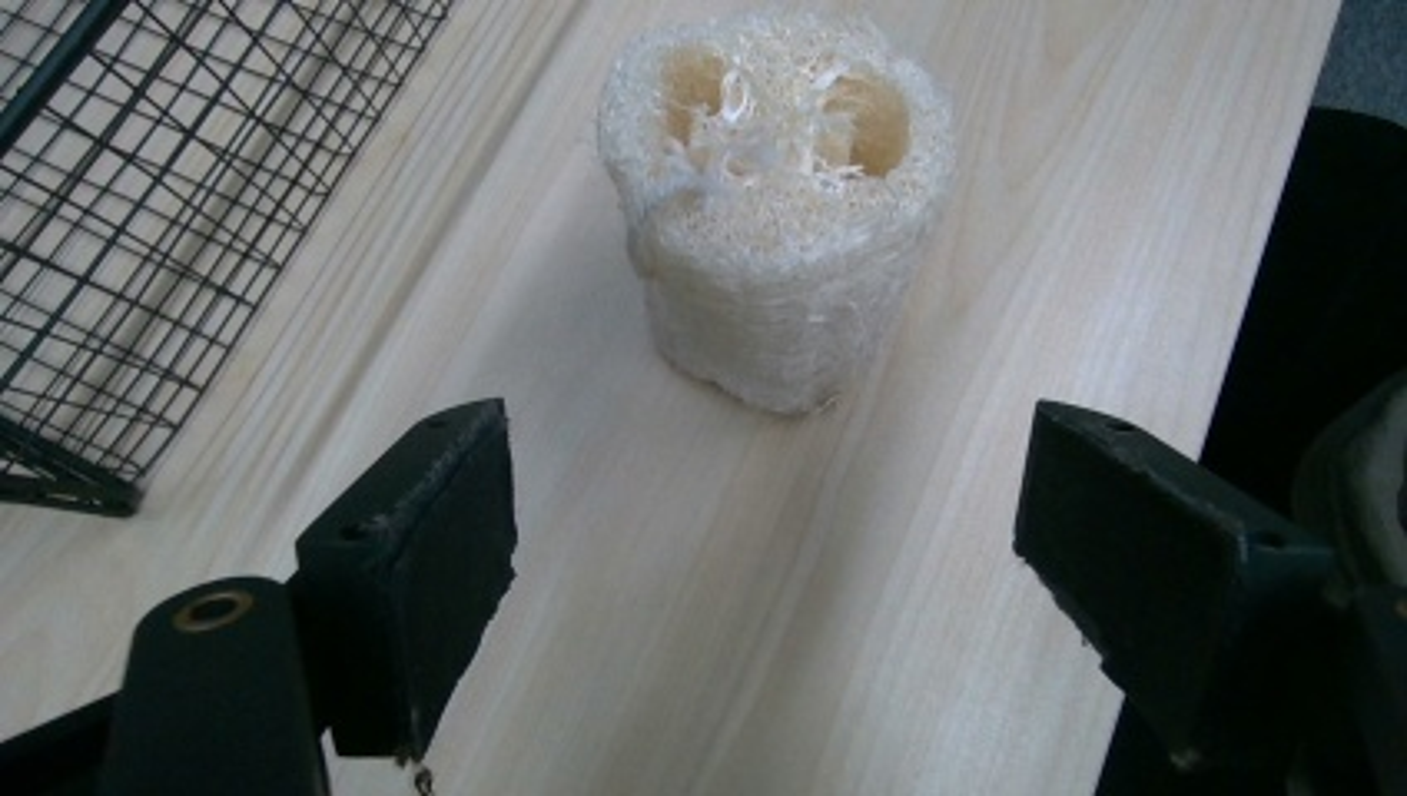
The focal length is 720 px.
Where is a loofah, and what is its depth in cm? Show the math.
Pixel: (774, 200)
Edges: (628, 250), (952, 161)
Span in pixels = sqrt((952 - 628)**2 + (250 - 161)**2) = 336 px
True span ~ 5.6 cm
Depth = focal length * true span / span in pixels = 720 * 5.6 / 336 = 12.0 cm
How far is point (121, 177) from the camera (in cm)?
21.4
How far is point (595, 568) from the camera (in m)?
0.18
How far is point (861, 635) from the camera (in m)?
0.17
